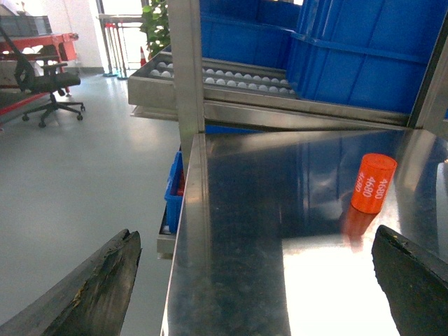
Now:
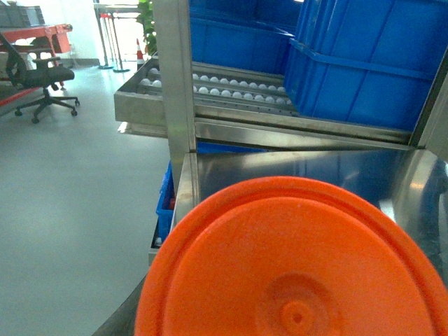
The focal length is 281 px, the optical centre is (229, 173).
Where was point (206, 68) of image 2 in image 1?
[212, 63]
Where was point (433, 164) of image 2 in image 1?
[432, 142]
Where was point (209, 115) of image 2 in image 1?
[217, 98]
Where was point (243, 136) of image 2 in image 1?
[250, 117]
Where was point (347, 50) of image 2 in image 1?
[346, 36]
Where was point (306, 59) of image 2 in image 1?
[308, 47]
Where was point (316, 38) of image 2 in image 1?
[316, 26]
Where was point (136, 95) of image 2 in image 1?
[148, 79]
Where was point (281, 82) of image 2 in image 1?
[283, 75]
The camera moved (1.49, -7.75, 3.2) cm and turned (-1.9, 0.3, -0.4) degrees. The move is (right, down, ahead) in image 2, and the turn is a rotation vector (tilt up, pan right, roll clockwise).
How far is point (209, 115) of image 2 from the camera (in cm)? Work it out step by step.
Same point in image 1: (217, 98)
Lens distortion: small
Without the rotation = (217, 98) rotated by (1.9, -0.3, 0.4) degrees = (216, 88)
Disparity in y = 88 - 115 = -27 px
Pixels from centre = 88 - 173 = -85 px
Depth = (focal length * move down - pixels from centre * move ahead) / disparity = (281 * (-7.75) - (-85) * 3.2) / (-27) = (-2177.75 - (-272)) / (-27) = -1905.75 / (-27) = 70.6 cm
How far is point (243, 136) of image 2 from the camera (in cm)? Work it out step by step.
Same point in image 1: (250, 117)
Lens distortion: small
Without the rotation = (250, 117) rotated by (1.9, -0.3, 0.4) degrees = (249, 107)
Disparity in y = 107 - 136 = -29 px
Pixels from centre = 107 - 173 = -66 px
Depth = (focal length * move down - pixels from centre * move ahead) / disparity = (281 * (-7.75) - (-66) * 3.2) / (-29) = (-2177.75 - (-211.2)) / (-29) = -1966.55 / (-29) = 67.8 cm
